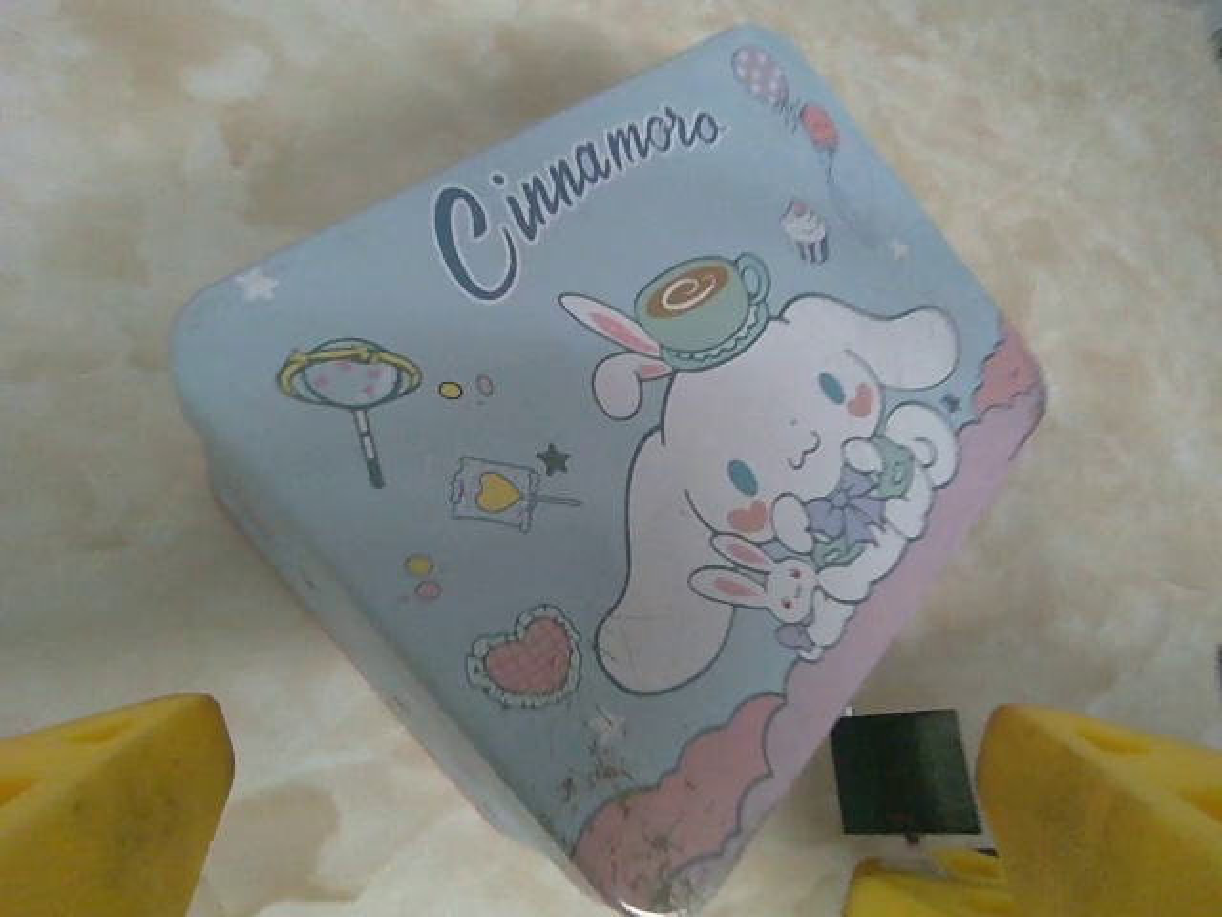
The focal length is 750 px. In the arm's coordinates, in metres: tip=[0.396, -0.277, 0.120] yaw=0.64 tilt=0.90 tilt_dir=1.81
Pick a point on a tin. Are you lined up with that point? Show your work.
Tin: pixel (611, 440)
Going straight down, the gripper lands at: (523, 738)
Error right in the picture ≈ 0.014 m
Error up in the picture ≈ 0.052 m
Picture right, in the arm's axes = (cos(yaw), sin(yaw)) = (cos(0.64), sin(0.64)) = (0.802, 0.597)
Picture up, in the arm's axes = (-sin(yaw), cos(yaw)) = (-0.597, 0.802)
Move = error right × picture right + error up × picture up = 0.014 × (0.802, 0.597) + 0.052 × (-0.597, 0.802) = (-0.020, 0.050) m
Target = tip + move = (0.396, -0.277) + (-0.020, 0.050) = (0.376, -0.227) m
Length of the move = √((-0.020)² + 0.050²) = 0.054 m
Lined up (within 0.02 m)? 0.054 ≥ 0.02, so no
